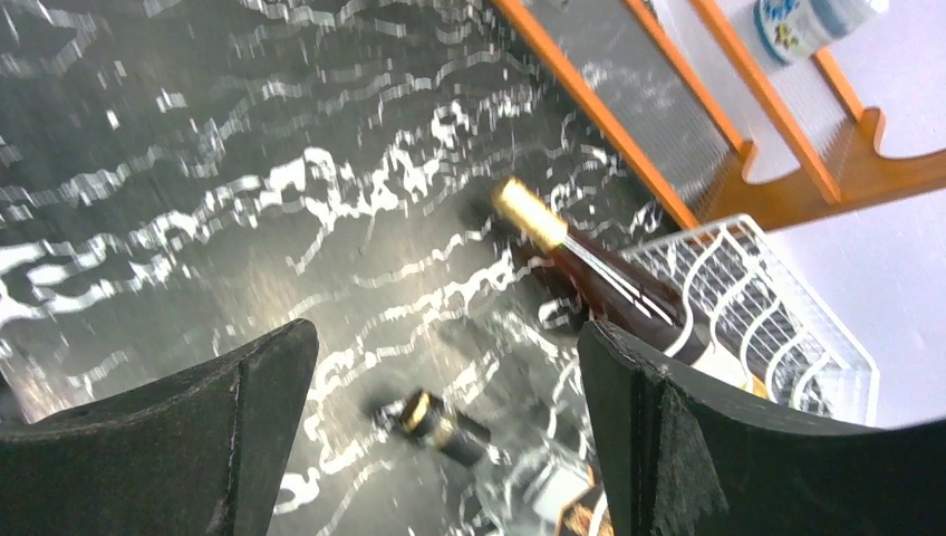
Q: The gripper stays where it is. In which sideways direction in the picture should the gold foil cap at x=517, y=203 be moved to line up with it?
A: Left
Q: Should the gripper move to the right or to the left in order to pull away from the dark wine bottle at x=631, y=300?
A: Left
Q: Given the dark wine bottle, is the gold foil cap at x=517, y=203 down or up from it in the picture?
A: Up
